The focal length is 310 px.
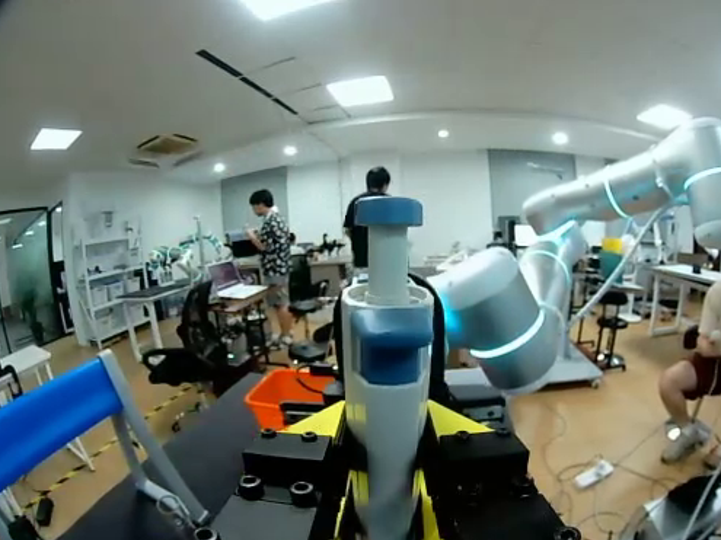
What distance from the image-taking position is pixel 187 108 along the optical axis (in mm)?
2526

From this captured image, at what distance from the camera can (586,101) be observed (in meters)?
2.402

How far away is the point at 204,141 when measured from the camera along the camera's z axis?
11.998 feet

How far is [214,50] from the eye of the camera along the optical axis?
1.676 meters

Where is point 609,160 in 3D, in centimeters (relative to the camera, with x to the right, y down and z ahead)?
(468.4, -220.9, 422.0)

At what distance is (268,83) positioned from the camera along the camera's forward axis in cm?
245.4

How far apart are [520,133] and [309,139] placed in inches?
119.58

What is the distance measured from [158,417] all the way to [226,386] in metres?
0.643

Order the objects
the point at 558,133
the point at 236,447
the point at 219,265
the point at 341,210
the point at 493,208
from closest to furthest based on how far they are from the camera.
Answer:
the point at 236,447
the point at 219,265
the point at 558,133
the point at 493,208
the point at 341,210

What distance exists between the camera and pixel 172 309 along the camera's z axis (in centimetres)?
468.8

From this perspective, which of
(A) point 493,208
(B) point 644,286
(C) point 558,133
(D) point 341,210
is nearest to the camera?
(B) point 644,286

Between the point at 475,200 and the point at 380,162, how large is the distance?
1757mm

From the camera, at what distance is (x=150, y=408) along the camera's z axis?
6.002ft

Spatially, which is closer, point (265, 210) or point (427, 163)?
point (265, 210)

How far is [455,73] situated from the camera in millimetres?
2414

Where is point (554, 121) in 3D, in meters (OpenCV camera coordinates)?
(2.404, -1.949, 3.038)

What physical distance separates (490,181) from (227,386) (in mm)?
4897

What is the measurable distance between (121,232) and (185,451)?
479.5 cm

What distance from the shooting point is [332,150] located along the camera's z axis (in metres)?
4.842

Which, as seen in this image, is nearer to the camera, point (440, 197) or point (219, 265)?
point (219, 265)

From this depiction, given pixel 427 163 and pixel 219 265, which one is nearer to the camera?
pixel 219 265

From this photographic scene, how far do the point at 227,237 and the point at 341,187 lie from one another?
8.699 feet

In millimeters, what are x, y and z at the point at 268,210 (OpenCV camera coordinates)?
(-901, -589, 2908)
